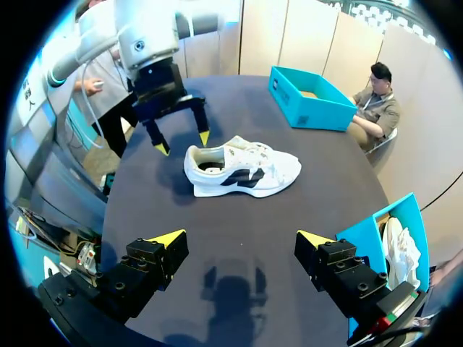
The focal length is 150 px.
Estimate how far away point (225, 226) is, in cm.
33.3
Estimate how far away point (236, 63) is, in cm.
159.7
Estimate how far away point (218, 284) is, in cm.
26.0
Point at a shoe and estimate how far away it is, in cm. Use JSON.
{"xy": [242, 168], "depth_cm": 32.0}
